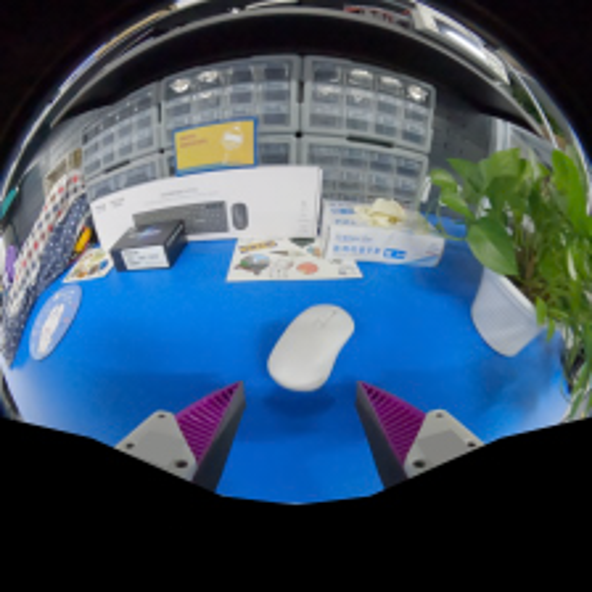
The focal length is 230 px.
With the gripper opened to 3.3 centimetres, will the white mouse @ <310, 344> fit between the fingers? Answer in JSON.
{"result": false}

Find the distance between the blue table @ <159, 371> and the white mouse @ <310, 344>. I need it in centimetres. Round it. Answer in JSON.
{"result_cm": 17}

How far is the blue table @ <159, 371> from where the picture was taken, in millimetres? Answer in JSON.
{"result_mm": 220}

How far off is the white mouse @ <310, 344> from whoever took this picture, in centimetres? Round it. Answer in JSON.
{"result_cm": 23}

